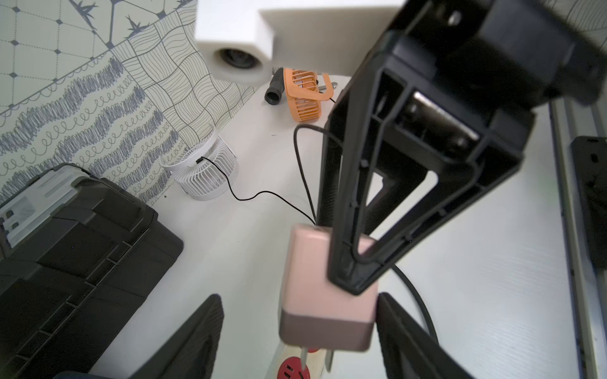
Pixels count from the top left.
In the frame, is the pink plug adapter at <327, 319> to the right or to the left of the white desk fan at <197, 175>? Right
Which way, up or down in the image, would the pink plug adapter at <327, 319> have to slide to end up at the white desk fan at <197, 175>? Up
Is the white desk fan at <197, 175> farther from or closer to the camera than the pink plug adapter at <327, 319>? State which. Farther
